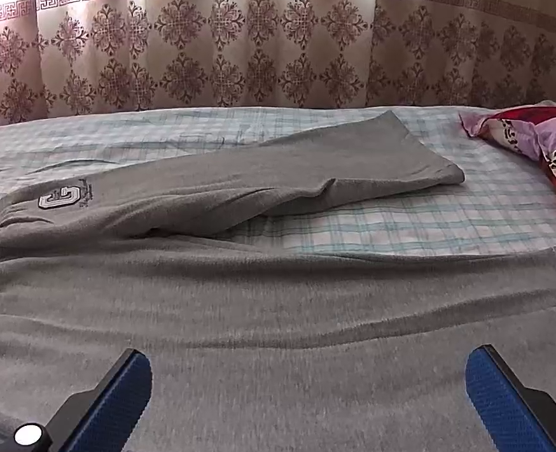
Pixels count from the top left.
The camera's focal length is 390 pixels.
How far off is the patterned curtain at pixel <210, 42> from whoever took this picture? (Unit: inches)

37.9

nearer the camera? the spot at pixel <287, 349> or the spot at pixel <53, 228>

spot at pixel <287, 349>

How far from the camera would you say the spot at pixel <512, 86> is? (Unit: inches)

40.0

